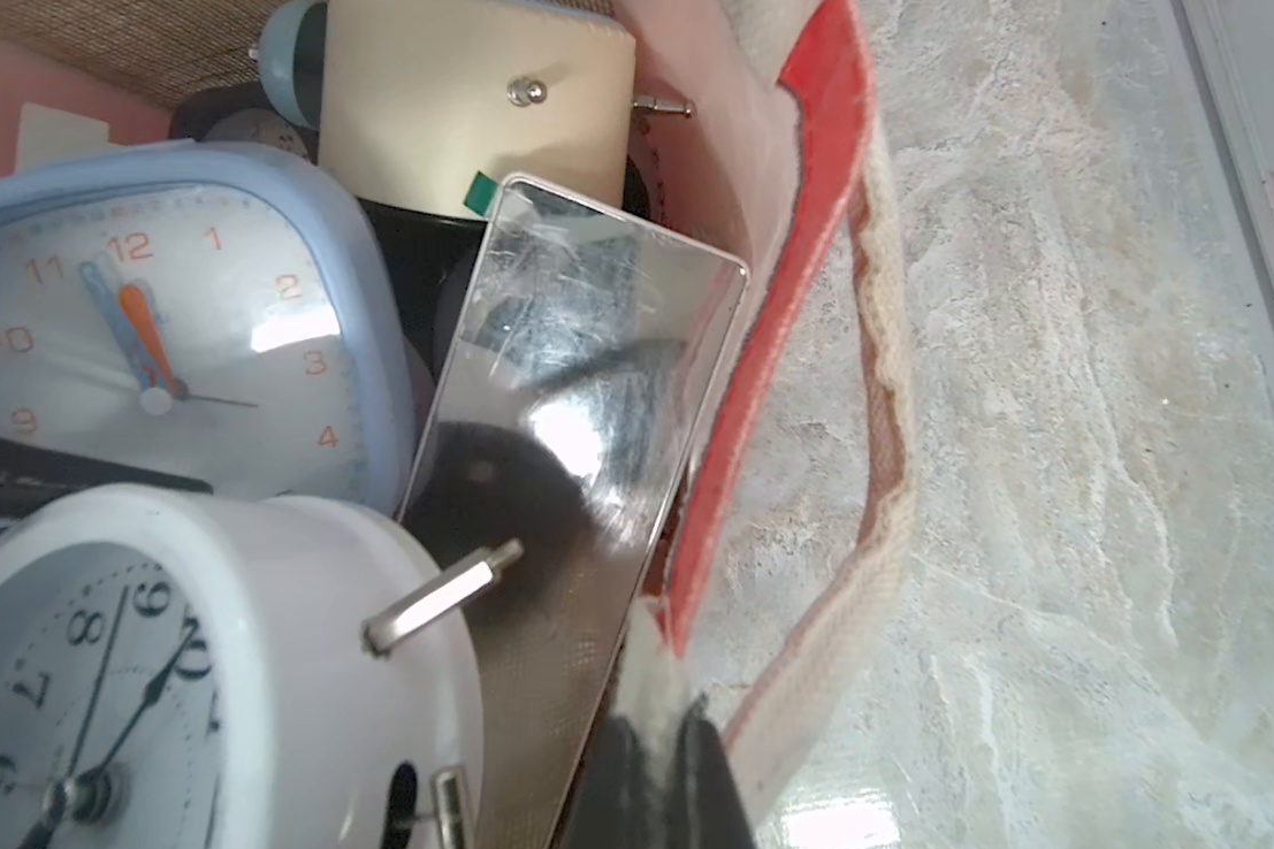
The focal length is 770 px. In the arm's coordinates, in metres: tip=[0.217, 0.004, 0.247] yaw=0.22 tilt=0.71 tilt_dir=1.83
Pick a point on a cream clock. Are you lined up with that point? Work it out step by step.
Cream clock: pixel (458, 86)
Where the gripper would land if it went straight down: (713, 598)
Error right in the image ≈ -0.064 m
Error up in the image ≈ 0.128 m
Image right, in the arm's axes = (cos(yaw), sin(yaw)) = (cos(0.22), sin(0.22)) = (0.976, 0.218)
Image up, in the arm's axes = (-sin(yaw), cos(yaw)) = (-0.218, 0.976)
Move = error right × image right + error up × image up = -0.064 × (0.976, 0.218) + 0.128 × (-0.218, 0.976) = (-0.090, 0.111) m
Target = tip + move = (0.217, 0.004) + (-0.090, 0.111) = (0.127, 0.115) m
Distance to move = √((-0.090)² + 0.111²) = 0.143 m
Lined up (within 0.02 m)? 0.143 ≥ 0.02, so no
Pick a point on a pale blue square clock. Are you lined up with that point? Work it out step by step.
Pale blue square clock: pixel (137, 324)
Where the gripper would land if it went straight down: (713, 598)
Error right in the image ≈ -0.133 m
Error up in the image ≈ 0.068 m
Image right, in the arm's axes = (cos(yaw), sin(yaw)) = (cos(0.22), sin(0.22)) = (0.976, 0.218)
Image up, in the arm's axes = (-sin(yaw), cos(yaw)) = (-0.218, 0.976)
Move = error right × image right + error up × image up = -0.133 × (0.976, 0.218) + 0.068 × (-0.218, 0.976) = (-0.145, 0.037) m
Target = tip + move = (0.217, 0.004) + (-0.145, 0.037) = (0.072, 0.041) m
Distance to move = √((-0.145)² + 0.037²) = 0.150 m
Lined up (within 0.02 m)? 0.150 ≥ 0.02, so no
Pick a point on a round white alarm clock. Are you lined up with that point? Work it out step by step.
Round white alarm clock: pixel (149, 744)
Where the gripper would land if it went straight down: (713, 598)
Error right in the image ≈ -0.082 m
Error up in the image ≈ -0.004 m
Image right, in the arm's axes = (cos(yaw), sin(yaw)) = (cos(0.22), sin(0.22)) = (0.976, 0.218)
Image up, in the arm's axes = (-sin(yaw), cos(yaw)) = (-0.218, 0.976)
Move = error right × image right + error up × image up = -0.082 × (0.976, 0.218) + (-0.004) × (-0.218, 0.976) = (-0.079, -0.022) m
Target = tip + move = (0.217, 0.004) + (-0.079, -0.022) = (0.138, -0.018) m
Distance to move = √((-0.079)² + (-0.022)²) = 0.082 m
Lined up (within 0.02 m)? 0.082 ≥ 0.02, so no
